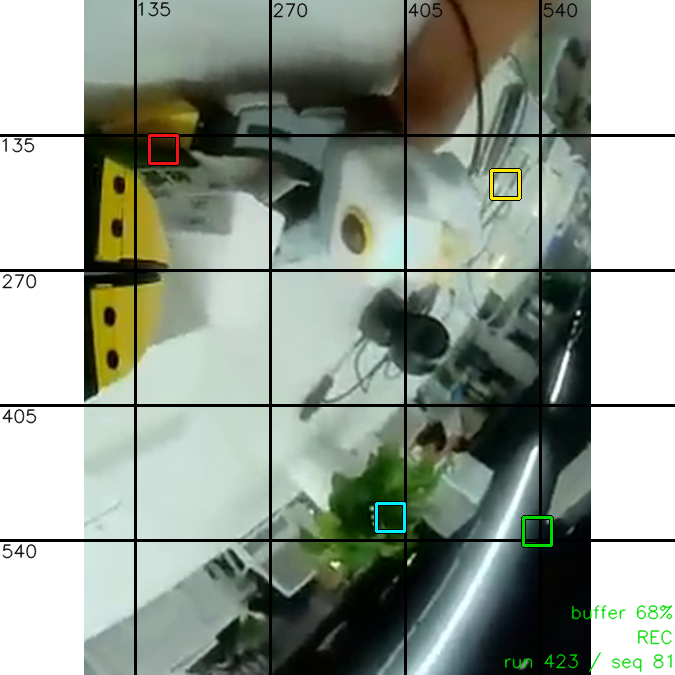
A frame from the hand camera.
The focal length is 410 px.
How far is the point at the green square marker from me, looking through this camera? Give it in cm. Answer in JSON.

{"estimate_cm": 347.7}

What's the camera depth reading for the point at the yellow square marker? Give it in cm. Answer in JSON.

{"estimate_cm": 68.1}

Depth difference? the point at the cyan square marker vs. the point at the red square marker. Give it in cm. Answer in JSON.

{"estimate_cm": 61.6}

